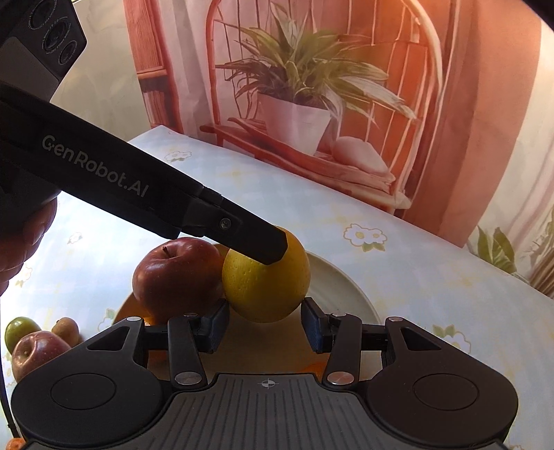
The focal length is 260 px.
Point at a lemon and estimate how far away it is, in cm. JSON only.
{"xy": [262, 293], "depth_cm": 12.5}
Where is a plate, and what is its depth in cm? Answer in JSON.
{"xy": [251, 347], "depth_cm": 17.4}
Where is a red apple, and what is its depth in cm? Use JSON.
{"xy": [177, 278], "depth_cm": 15.2}
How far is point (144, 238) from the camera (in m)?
0.260
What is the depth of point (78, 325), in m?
0.189
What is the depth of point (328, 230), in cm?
25.7
